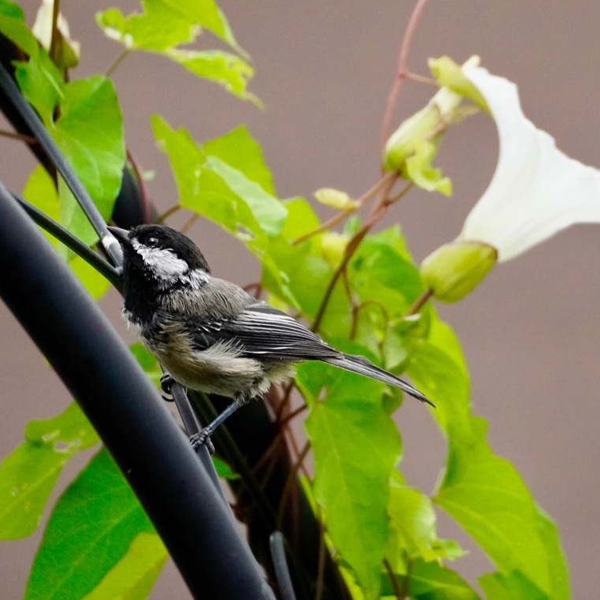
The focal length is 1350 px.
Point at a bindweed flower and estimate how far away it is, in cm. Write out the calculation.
Pixel: (525, 198)
Opposite edges: (434, 296), (564, 155)
Span in the image = sqrt((564 - 434)^2 + (296 - 155)^2) = 192 px
Physical span: about 6.7 cm
Depth = focal length * physical span / span in the image = 1350 * 6.7 / 192 = 47.1 cm
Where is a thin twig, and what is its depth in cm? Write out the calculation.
Pixel: (351, 250)
Opposite edges: (311, 329), (391, 179)
Span in the image = sqrt((391 - 311)^2 + (329 - 179)^2) = 170 px
Physical span: about 6.0 cm
Depth = focal length * physical span / span in the image = 1350 * 6.0 / 170 = 47.6 cm
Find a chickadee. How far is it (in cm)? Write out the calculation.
Pixel: (216, 326)
Opposite edges: (109, 228), (432, 405)
Span in the image = sqrt((432 - 109)^2 + (405 - 228)^2) = 368 px
Physical span: about 12.0 cm
Depth = focal length * physical span / span in the image = 1350 * 12.0 / 368 = 44.0 cm
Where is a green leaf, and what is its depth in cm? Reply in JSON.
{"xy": [487, 478], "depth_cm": 47.0}
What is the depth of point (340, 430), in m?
0.446
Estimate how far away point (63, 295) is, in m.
0.329
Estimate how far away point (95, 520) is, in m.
0.406
